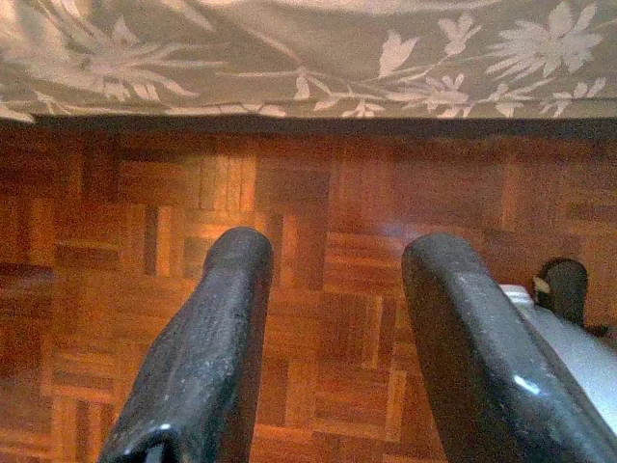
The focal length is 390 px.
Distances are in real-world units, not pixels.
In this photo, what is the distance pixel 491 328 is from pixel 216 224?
2.285 feet

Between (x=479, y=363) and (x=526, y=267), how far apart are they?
691 mm

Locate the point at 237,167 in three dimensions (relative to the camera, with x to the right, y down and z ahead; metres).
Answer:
(-0.141, -0.124, 0.715)

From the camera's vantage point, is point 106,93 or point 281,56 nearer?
point 281,56

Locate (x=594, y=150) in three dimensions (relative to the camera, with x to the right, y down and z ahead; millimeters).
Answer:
(468, -140, 639)

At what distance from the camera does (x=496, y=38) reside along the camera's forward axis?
0.972 ft

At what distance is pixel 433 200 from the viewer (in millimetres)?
675

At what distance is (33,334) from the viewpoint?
0.789 m

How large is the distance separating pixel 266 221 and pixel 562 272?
511mm

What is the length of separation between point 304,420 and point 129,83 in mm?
631

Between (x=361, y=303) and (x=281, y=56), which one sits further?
(x=361, y=303)

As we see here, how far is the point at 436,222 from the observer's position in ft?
2.222

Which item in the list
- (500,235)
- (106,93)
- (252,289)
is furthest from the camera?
(500,235)

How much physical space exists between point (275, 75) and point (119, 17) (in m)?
0.135

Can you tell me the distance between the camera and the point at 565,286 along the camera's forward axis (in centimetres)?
63.1

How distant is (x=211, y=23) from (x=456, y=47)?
0.195 m

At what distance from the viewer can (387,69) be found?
1.136ft

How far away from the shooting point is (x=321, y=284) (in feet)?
2.321

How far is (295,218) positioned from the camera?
707 millimetres

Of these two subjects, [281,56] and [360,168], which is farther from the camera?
[360,168]

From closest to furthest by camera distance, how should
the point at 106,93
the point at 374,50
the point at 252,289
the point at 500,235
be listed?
the point at 252,289, the point at 374,50, the point at 106,93, the point at 500,235

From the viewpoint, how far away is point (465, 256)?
0.086 metres

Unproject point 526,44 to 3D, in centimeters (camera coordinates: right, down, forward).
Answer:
(17.0, -15.2, 30.5)
